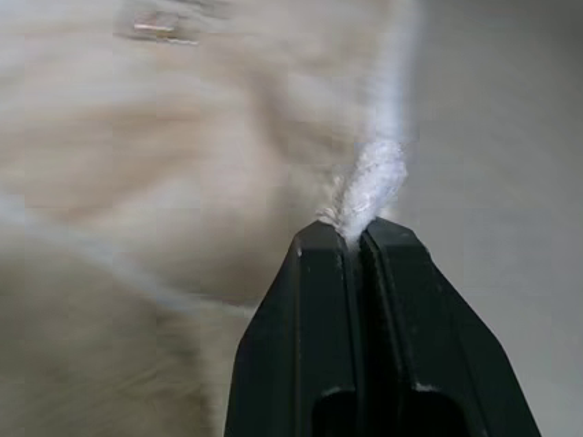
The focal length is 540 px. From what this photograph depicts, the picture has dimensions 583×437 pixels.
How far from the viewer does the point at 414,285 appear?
0.07 m

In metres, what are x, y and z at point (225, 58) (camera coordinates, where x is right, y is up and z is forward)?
(-0.027, 0.065, 0.216)

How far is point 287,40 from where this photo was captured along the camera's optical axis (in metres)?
0.23

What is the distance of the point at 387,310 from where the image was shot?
0.07m

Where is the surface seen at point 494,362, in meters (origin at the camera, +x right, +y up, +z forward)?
(0.024, -0.017, 0.064)

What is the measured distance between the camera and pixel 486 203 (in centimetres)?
19.1

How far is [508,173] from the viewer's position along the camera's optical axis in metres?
0.20

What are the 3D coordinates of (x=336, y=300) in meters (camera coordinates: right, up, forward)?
(0.006, -0.010, 0.069)

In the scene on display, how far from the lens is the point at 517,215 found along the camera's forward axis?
189 millimetres

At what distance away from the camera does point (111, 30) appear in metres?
0.23

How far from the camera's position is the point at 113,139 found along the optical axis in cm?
18.0

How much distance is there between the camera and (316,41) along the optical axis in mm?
235
